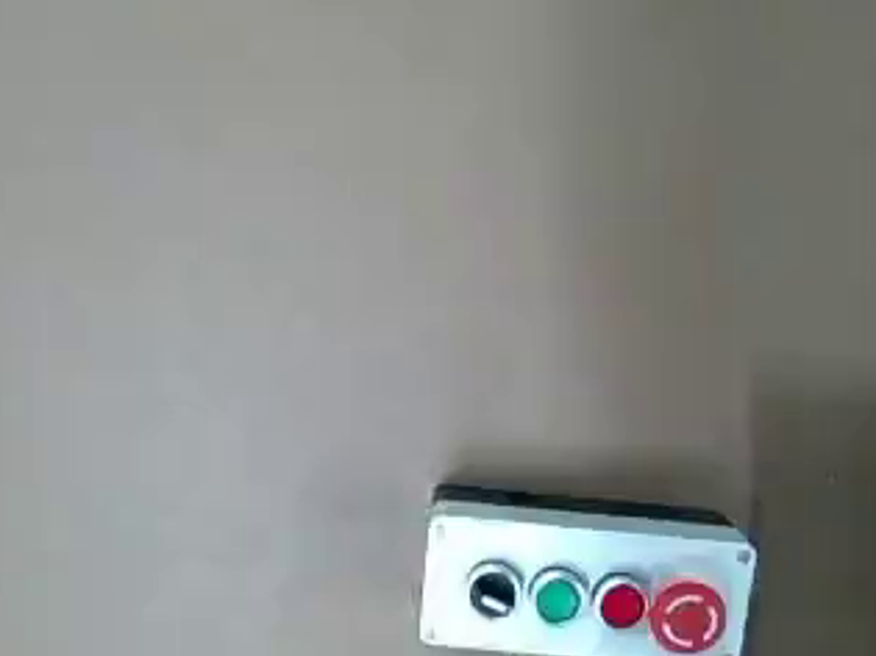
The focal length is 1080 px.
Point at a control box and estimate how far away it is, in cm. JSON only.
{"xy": [588, 585], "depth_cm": 55.7}
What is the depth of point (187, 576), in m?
0.630
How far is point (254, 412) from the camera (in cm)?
61.0
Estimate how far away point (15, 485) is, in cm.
61.8
